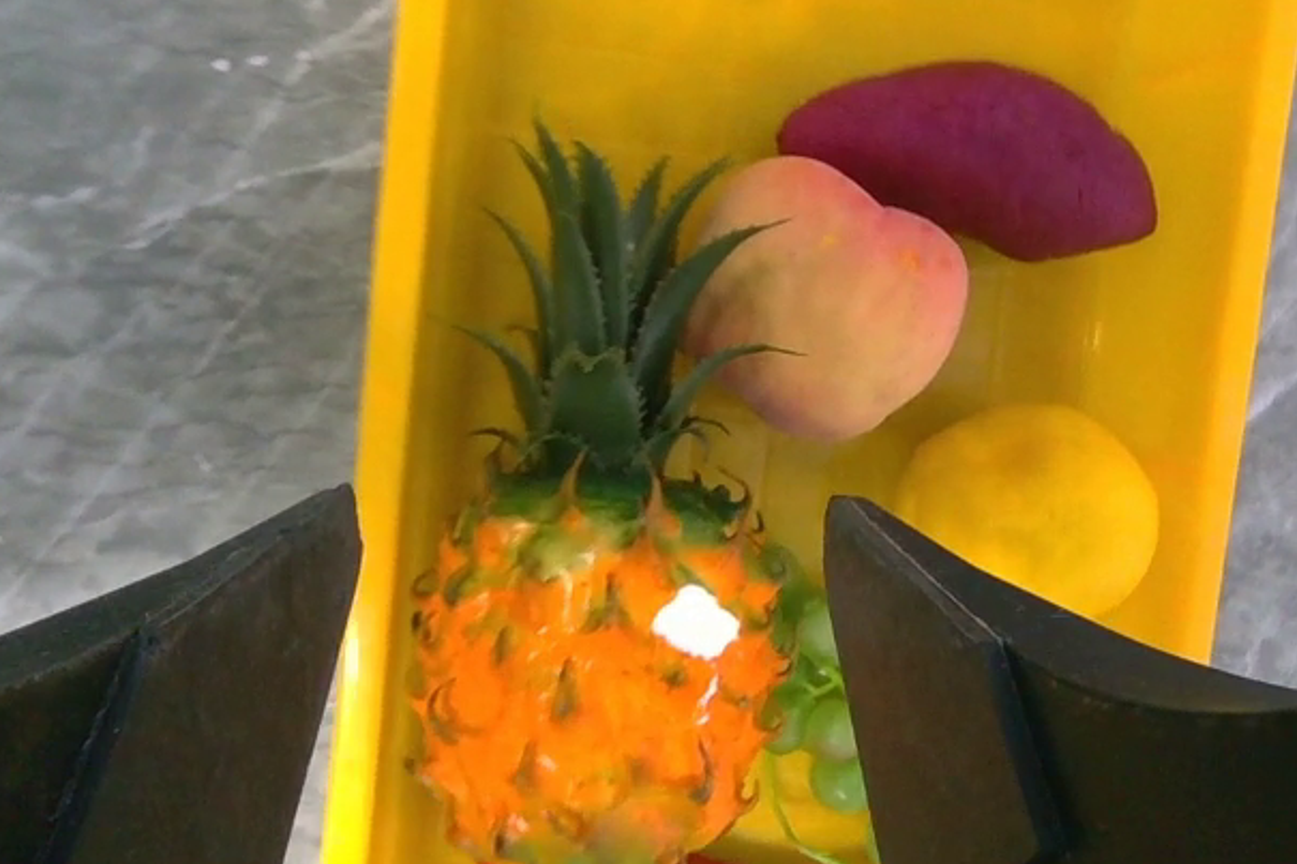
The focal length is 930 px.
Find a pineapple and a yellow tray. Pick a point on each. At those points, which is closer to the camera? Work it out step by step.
Pineapple: at (601, 639), depth ≈ 20.8 cm
Yellow tray: at (633, 11), depth ≈ 29.1 cm
Compare the depths: 20.8 < 29.1
Closer: pineapple
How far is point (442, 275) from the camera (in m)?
0.255
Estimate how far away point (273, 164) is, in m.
0.281
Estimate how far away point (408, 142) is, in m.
0.226
